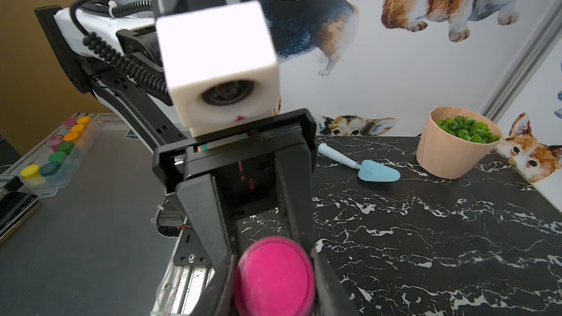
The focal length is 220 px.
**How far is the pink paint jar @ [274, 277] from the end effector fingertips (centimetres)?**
Looks like 2.3 centimetres.

